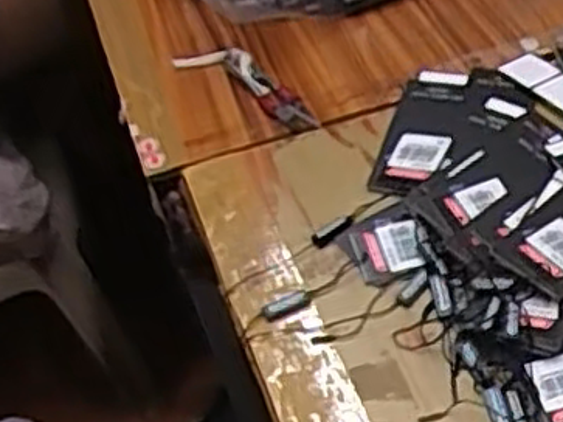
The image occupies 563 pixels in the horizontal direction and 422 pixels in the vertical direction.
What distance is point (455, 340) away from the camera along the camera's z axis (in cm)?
54.1

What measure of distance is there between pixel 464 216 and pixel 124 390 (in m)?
1.006

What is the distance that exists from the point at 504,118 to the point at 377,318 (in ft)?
0.583

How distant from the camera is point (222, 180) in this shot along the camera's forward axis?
0.652m

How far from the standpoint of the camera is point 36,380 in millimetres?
1470

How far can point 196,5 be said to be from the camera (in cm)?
81.4

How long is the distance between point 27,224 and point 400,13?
60.2cm

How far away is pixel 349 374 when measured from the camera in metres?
0.545

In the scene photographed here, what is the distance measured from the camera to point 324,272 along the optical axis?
0.593m

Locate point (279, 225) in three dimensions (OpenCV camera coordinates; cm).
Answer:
(0.0, 1.0, 62.2)

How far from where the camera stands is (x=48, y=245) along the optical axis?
1.286 m

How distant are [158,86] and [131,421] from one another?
861mm

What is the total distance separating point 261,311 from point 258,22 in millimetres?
298

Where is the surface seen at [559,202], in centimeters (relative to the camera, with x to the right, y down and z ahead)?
(16.7, -0.6, 58.5)

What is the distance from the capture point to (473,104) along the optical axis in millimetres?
670

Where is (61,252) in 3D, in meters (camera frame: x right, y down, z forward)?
(-0.280, 0.056, 1.321)

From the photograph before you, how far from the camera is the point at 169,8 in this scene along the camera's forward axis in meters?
0.831
